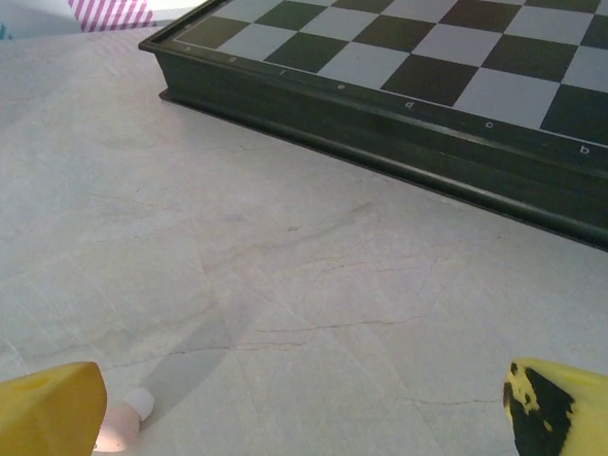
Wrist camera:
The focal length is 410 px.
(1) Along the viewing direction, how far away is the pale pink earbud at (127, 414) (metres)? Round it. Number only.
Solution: 0.15
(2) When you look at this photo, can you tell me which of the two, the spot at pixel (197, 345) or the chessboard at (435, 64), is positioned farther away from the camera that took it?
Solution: chessboard at (435, 64)
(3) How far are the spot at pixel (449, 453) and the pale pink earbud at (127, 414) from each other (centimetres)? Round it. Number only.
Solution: 12
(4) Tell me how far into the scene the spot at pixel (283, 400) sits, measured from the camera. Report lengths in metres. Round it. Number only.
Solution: 0.16
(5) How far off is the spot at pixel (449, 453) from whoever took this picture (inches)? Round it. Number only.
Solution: 6
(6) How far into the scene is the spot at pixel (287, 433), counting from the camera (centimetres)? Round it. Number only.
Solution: 15
